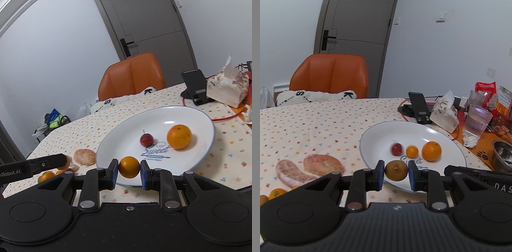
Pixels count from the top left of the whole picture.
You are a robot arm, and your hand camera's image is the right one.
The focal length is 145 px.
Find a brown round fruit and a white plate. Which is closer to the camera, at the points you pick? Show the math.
Brown round fruit: at (396, 170), depth ~ 13.8 cm
White plate: at (375, 135), depth ~ 29.1 cm
Depths: 13.8 < 29.1
Answer: brown round fruit
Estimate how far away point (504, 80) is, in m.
0.610
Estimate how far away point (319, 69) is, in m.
0.681
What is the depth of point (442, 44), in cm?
93.1
